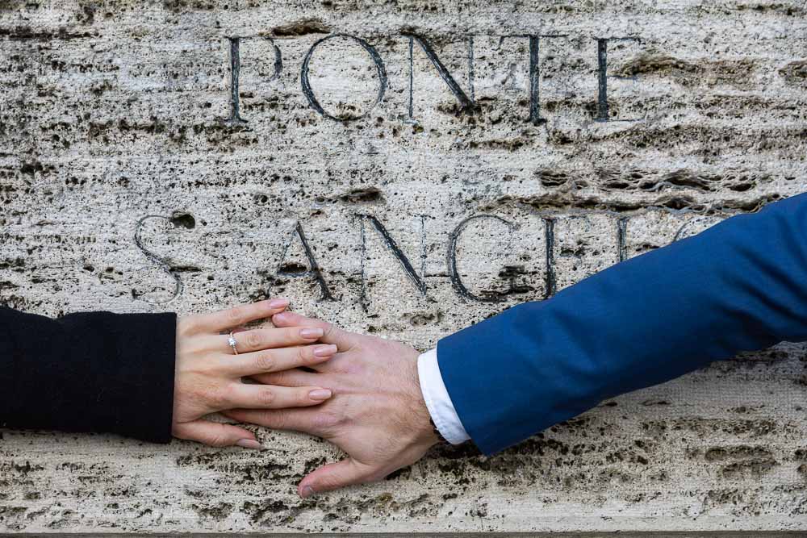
What's the z-distance of the engraved letter at (443, 74) from the camera (cm)?

111.0 centimetres

If I'm looking through this camera, how far away is the white shirt cuff at (439, 399) (cm)?

100.1 centimetres

i need the depth for point (556, 391)
Give it in cm.

96.1 centimetres

Along the viewing direction, how far away is point (574, 27) (cm)?

110.8 centimetres

How far into the scene is point (483, 289), counting from the camera (cm)?

110.8 centimetres

the depth at point (324, 360) (cm)?

103.8 centimetres

